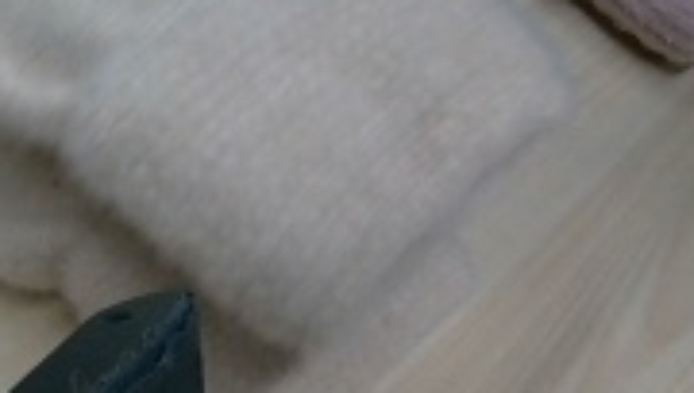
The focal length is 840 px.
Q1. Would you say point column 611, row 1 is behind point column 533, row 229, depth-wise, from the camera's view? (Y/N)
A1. Y

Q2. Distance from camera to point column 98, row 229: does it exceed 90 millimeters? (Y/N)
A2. Y

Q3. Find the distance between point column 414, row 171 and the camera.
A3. Close to 136 millimeters.

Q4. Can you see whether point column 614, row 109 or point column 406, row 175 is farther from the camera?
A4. Point column 614, row 109 lies farther out.

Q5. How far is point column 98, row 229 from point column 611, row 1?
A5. 179 millimeters or so.

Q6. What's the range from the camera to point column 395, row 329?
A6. That's 169 millimeters.

